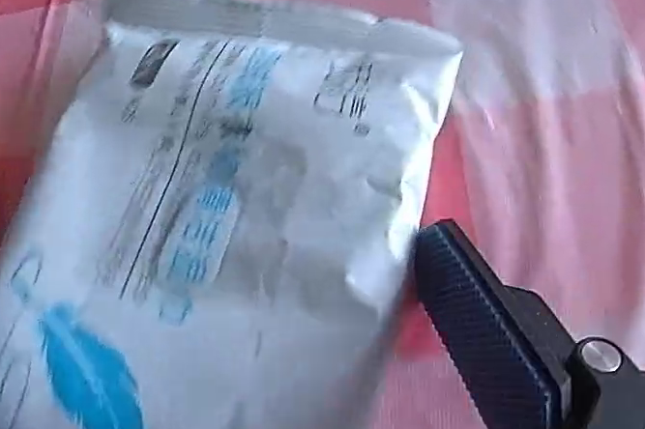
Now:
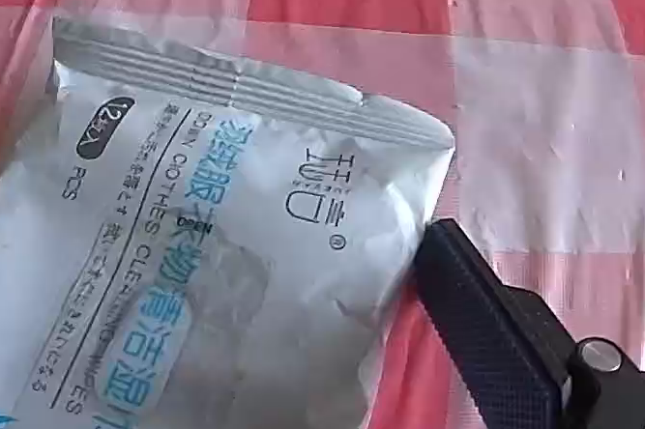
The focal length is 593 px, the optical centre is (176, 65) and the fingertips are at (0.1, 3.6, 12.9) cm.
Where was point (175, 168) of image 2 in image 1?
[217, 86]
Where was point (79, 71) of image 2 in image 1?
[129, 25]
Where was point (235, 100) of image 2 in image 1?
[266, 32]
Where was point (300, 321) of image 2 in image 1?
[334, 196]
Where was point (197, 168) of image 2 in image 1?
[235, 83]
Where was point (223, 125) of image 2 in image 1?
[256, 51]
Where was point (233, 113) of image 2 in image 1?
[265, 42]
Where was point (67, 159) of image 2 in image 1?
[123, 91]
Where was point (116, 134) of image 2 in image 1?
[164, 67]
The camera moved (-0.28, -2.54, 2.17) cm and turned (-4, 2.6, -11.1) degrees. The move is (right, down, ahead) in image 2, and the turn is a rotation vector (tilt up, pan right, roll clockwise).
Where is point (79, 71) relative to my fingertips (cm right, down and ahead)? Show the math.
Match in image 1: (129, 25)
Lens distortion: small
With the camera's turn undone = (129, 25) rotated by (4, -2.6, 11.1) degrees = (114, -28)
Parallax in y = -28 - 71 = -99 px
Pixels from centre = -28 - 65 = -93 px
Depth = (focal length * move down - pixels from centre * move ahead) / parallax = (593 * (-2.54) - (-93) * 2.17) / (-99) = (-1506.22 - (-201.81)) / (-99) = -1304.41 / (-99) = 13.2 cm
Right of the camera = (x - centre x) * depth / focal length = (79 - 176) * 13.2 / 593 = -2.2 cm
Down from the camera = (y - centre y) * depth / focal length = (71 - 65) * 13.2 / 593 = 0.1 cm
Offset = (right, down, depth) - fingertips = (-2.2, 0.1, 13.2) - (0.1, 3.6, 12.9) = (-2.3, -3.5, 0.3) cm
Is that point where the fingertips would close? no
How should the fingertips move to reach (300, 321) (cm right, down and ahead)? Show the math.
Match in image 1: (334, 196)
Lens distortion: too large to triangulate
Depth by eye: about 9.5 cm
Right of the camera: about 2.2 cm
Down from the camera: about 4.5 cm
Offset = (right, down, depth) - fingertips = (2.2, 4.5, 9.5) - (0.1, 3.6, 12.9) = (2.1, 0.9, -3.4) cm
Is that point where the fingertips would close? maybe
